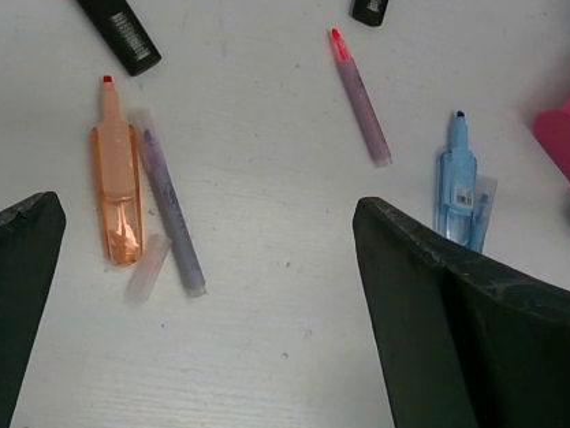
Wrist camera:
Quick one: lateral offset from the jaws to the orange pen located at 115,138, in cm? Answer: left 6cm
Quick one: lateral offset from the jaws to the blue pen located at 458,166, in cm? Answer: right 17cm
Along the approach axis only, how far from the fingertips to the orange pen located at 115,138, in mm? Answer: approximately 127mm
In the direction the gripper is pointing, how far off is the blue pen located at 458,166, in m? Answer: approximately 0.15m
